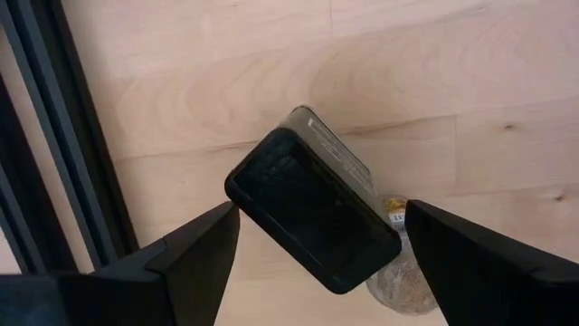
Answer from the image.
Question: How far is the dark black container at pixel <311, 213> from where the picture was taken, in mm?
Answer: Somewhere near 91 mm.

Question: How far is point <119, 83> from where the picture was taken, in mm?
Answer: Somewhere near 169 mm.

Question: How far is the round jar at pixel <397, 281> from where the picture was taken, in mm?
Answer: Somewhere near 122 mm.

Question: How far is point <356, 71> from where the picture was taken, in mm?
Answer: Somewhere near 153 mm.

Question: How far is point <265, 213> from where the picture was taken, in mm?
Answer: Somewhere near 92 mm.

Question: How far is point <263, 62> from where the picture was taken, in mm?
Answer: Somewhere near 157 mm.

